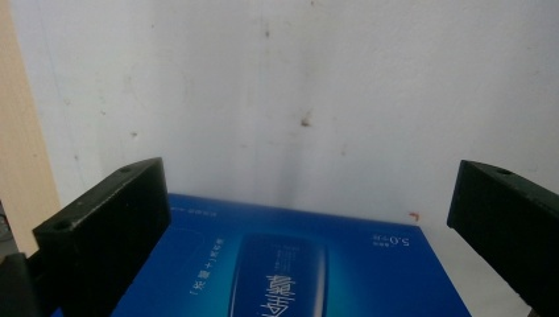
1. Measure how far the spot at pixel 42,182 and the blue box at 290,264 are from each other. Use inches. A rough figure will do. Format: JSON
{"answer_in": 11}
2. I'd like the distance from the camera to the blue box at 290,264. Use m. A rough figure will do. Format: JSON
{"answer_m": 0.20}
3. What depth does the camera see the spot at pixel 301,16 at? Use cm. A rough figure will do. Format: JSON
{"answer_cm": 21}
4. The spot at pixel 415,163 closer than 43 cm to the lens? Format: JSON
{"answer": true}
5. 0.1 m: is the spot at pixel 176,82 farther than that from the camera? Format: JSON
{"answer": true}
